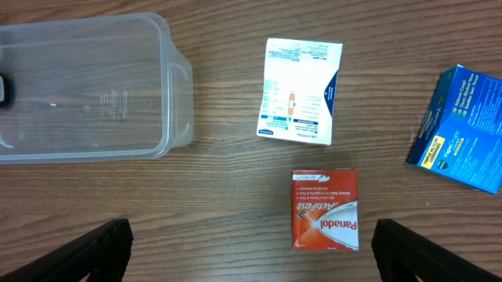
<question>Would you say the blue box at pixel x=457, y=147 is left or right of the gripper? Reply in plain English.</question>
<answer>Right, as far as I can tell.</answer>
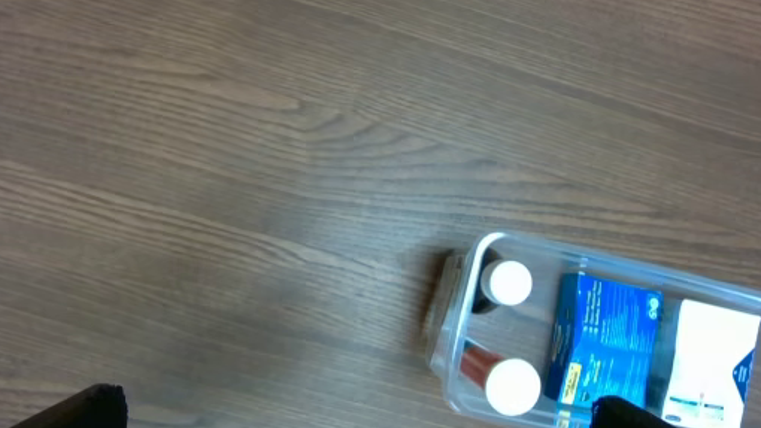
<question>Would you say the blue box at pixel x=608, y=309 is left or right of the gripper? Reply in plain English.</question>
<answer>Right, as far as I can tell.</answer>
